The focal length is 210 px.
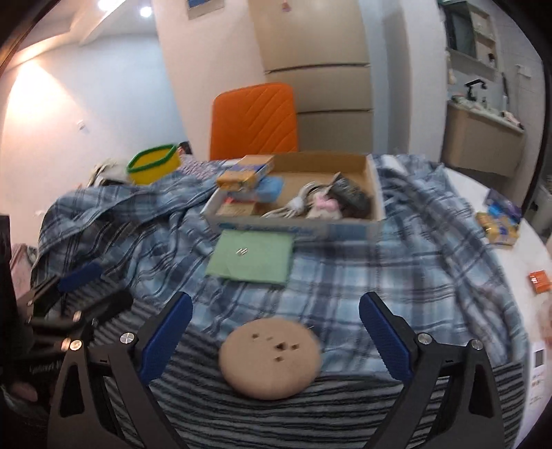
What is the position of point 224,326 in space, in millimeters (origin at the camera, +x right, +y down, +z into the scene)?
(-49, 89, 184)

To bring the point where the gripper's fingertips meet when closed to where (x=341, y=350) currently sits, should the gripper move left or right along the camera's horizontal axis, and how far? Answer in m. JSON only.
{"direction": "right", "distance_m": 0.056}

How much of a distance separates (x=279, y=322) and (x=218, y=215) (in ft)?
0.544

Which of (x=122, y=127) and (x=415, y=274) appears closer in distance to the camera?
(x=415, y=274)

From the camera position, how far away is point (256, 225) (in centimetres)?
26.8

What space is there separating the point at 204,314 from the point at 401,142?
1422 mm

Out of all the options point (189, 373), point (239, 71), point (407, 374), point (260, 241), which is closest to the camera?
point (407, 374)

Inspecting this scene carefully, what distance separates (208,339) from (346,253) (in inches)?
6.78

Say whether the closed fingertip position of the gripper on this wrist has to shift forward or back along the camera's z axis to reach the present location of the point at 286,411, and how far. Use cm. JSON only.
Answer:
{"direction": "back", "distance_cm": 2.3}

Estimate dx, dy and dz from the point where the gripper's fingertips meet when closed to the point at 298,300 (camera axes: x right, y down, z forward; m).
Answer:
(0.022, 0.032, 0.080)

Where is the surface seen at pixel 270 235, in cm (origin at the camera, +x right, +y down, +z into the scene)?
(-0.6, 0.3, 25.9)

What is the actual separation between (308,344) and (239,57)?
169.5 centimetres

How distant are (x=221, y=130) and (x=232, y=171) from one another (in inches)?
20.74

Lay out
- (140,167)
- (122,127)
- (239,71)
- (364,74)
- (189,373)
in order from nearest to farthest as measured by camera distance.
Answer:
(189,373), (140,167), (364,74), (239,71), (122,127)

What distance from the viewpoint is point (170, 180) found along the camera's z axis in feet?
1.428

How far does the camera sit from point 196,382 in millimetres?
125

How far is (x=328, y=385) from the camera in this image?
0.117 metres

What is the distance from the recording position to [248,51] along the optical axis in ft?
3.566

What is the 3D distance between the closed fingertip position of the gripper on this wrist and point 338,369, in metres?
0.098

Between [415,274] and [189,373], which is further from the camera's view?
[415,274]

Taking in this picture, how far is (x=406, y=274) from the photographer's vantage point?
7.61 inches

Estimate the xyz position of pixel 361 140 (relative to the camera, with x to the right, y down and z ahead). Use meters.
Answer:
(0.448, -0.485, 0.972)

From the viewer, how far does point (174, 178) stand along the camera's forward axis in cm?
43.8

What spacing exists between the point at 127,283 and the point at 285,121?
1.954ft

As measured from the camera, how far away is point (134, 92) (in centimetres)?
195.8

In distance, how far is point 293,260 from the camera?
0.804 feet
